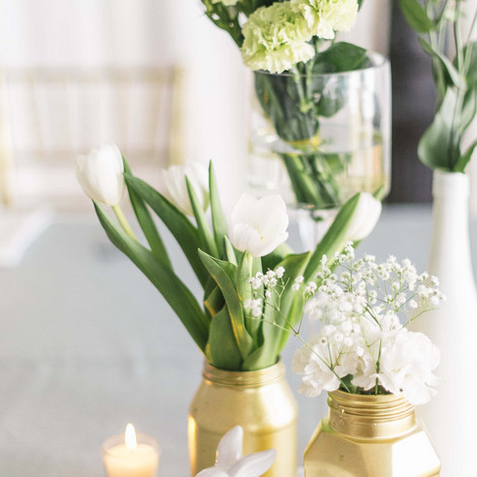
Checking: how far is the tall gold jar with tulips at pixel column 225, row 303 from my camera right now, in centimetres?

Roughly 118.5 centimetres.

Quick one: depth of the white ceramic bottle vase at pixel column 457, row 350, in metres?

Roughly 1.228 metres.

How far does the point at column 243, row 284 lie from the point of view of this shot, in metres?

Roughly 1.142 metres.

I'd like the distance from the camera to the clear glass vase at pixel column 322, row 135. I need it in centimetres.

Roughly 134.0 centimetres.

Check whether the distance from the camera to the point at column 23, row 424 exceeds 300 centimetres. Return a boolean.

False

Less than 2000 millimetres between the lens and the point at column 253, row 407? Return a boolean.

True

